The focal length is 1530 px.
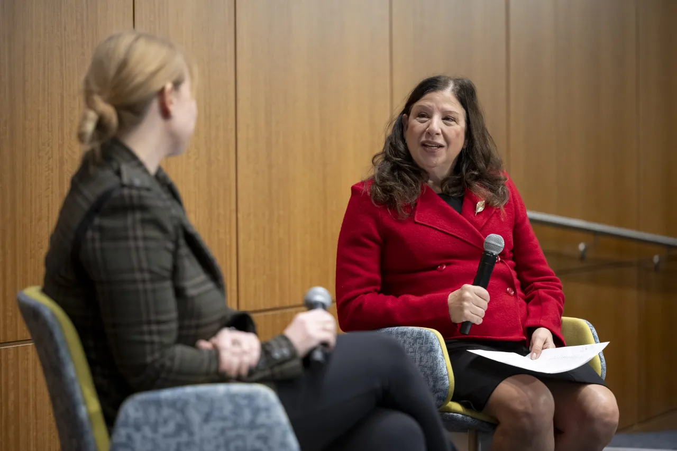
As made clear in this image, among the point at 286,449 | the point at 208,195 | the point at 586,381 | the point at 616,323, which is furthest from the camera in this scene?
the point at 616,323

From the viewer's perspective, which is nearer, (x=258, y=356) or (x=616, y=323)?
(x=258, y=356)

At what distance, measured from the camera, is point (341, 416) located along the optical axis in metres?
2.90

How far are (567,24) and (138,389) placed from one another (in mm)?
6343

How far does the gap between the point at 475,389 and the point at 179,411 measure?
1769 millimetres

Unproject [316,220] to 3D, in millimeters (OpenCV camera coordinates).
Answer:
(-90, -22, 6309)

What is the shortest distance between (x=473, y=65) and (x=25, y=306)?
506cm

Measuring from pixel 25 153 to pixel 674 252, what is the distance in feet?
20.6

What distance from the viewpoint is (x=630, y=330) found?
9.47 meters

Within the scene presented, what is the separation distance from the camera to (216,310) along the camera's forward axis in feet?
9.40

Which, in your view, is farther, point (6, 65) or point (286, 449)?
point (6, 65)

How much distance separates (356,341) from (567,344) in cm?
191

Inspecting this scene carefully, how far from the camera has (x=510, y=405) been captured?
4.02m

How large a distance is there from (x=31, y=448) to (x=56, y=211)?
74 cm

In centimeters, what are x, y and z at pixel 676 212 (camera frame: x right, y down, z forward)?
(224, -9, 1016)

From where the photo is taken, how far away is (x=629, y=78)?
9.40 meters

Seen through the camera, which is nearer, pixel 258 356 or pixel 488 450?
pixel 258 356

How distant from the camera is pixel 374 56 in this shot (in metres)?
6.64

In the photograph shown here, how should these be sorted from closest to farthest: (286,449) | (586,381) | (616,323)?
(286,449) → (586,381) → (616,323)

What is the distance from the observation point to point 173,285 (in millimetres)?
2744

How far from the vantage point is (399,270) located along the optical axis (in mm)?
4621

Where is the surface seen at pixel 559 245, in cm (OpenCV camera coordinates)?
(124, 11, 861)

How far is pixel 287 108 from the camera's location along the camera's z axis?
6.04 meters
